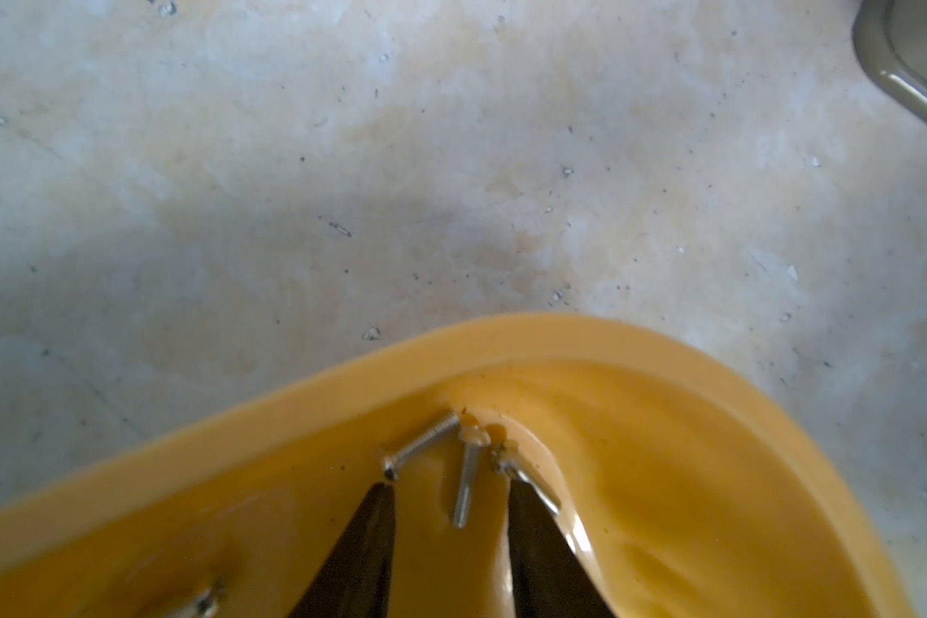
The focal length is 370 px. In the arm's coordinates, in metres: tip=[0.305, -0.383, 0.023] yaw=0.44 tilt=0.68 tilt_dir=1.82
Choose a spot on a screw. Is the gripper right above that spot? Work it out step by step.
Screw: pixel (448, 423)
Spot straight below the gripper: (464, 493)
Gap right in the picture ≈ -0.005 m
Gap up in the picture ≈ 0.018 m
Picture right, in the arm's axes = (cos(yaw), sin(yaw)) = (cos(0.44), sin(0.44)) = (0.905, 0.426)
Picture up, in the arm's axes = (-sin(yaw), cos(yaw)) = (-0.426, 0.905)
Move = gap right * picture right + gap up * picture up = -0.005 * (0.905, 0.426) + 0.018 * (-0.426, 0.905) = (-0.012, 0.014) m
Target = tip + move = (0.305, -0.383) + (-0.012, 0.014) = (0.293, -0.369) m
Length of the move = sqrt((-0.012)^2 + 0.014^2) = 0.018 m
Lined up (within 0.02 m)? 0.018 < 0.02, so yes
